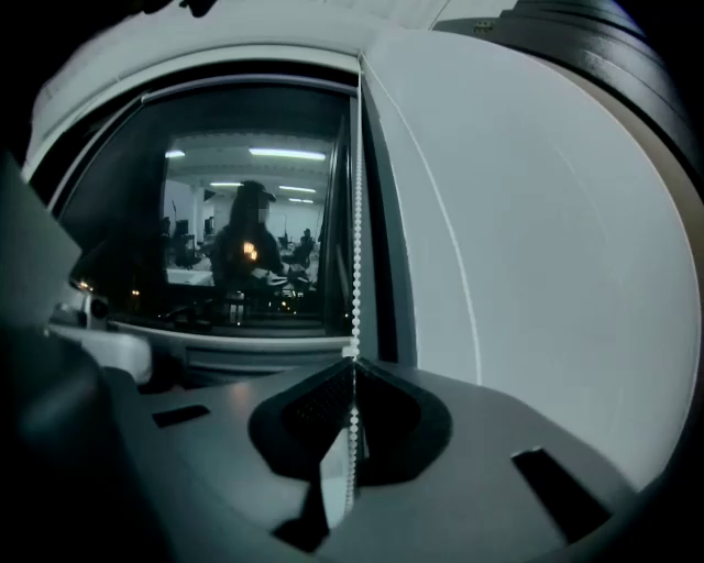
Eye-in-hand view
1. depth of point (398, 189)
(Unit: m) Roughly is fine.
Maybe 0.24m.
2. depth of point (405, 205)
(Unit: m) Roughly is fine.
Maybe 0.22m.
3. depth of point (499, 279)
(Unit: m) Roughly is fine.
Maybe 0.10m.
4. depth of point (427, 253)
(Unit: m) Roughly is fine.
Maybe 0.18m.
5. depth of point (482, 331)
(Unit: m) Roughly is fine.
Maybe 0.11m.
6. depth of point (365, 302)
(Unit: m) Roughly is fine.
Maybe 0.21m.
